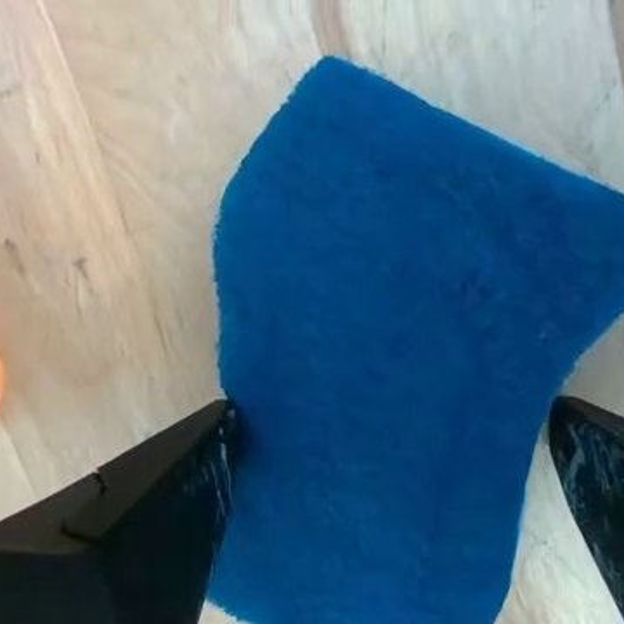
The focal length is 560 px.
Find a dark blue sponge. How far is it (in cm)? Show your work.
Position in the image: (432, 262)
Edge pixels: (217, 288), (529, 460)
Apparent size = sqrt((529 - 217)^2 + (460 - 288)^2) = 356 px
Actual size: about 6.4 cm
Distance from the camera = focal length * actual size / apparent size = 560 * 6.4 / 356 = 10.1 cm
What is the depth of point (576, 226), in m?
0.089
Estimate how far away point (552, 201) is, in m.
0.088
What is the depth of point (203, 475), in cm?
8.6
